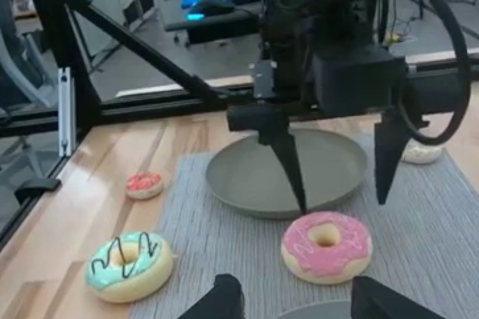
Tell me the gap between the fingertips and the donut at pixel (327, 244). [cm] Roughly is fine. Answer in a sentence. The separation between the fingertips and the donut at pixel (327, 244) measures 31 centimeters.
